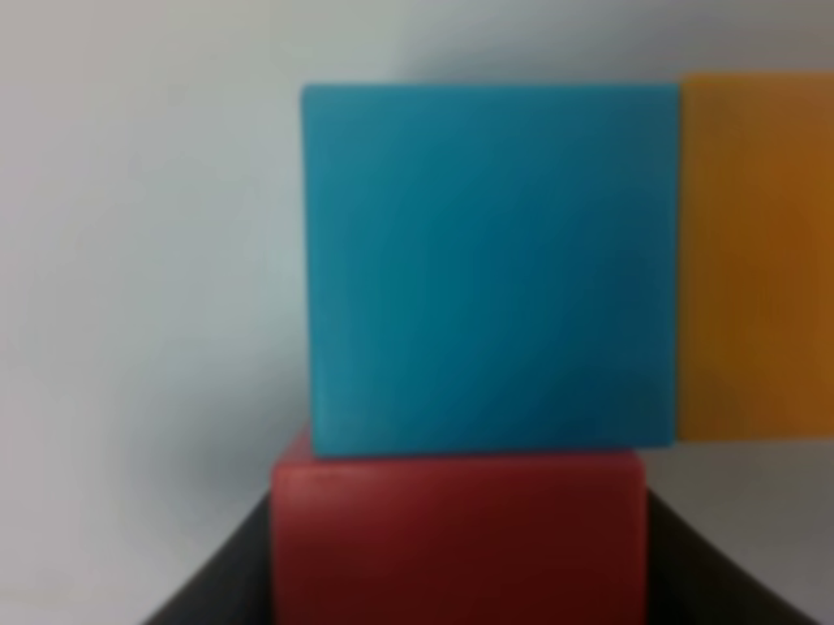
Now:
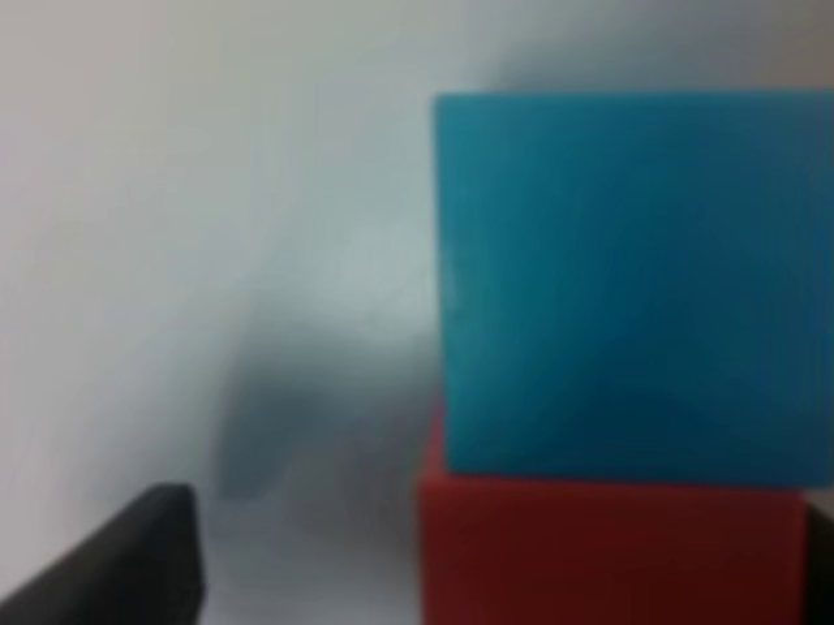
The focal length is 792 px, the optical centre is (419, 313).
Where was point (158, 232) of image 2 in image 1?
[252, 249]
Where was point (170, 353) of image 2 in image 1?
[260, 347]
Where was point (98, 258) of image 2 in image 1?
[203, 271]
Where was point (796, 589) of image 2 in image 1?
on the gripper
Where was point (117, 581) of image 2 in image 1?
on the gripper
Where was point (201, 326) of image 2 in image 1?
[286, 324]
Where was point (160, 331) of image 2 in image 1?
[253, 329]
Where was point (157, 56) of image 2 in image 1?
[251, 111]
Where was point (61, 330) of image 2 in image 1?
[172, 331]
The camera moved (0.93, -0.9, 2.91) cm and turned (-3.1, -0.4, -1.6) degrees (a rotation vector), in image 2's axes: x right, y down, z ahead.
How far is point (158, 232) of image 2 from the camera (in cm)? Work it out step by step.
Match in image 1: (252, 249)
Lens distortion: small
Corrected for the turn = (252, 249) rotated by (3.1, 0.4, 1.6) degrees = (259, 201)
Shift in x = 259 − 158 = 101 px
Pixels from centre = 259 − 419 = -160 px
Depth = (focal length × move right − pixels from centre × move ahead) / shift = (792 × 0.93 − (-160) × 2.91) / 101 = (736.56 − (-465.6)) / 101 = 1202.16 / 101 = 11.9 cm
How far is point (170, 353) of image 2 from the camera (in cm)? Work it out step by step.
Match in image 1: (260, 347)
Lens distortion: small
Corrected for the turn = (260, 347) rotated by (3.1, 0.4, 1.6) degrees = (266, 300)
Shift in x = 266 − 170 = 96 px
Pixels from centre = 266 − 419 = -153 px
Depth = (focal length × move right − pixels from centre × move ahead) / shift = (792 × 0.93 − (-153) × 2.91) / 96 = (736.56 − (-445.23)) / 96 = 1181.79 / 96 = 12.3 cm
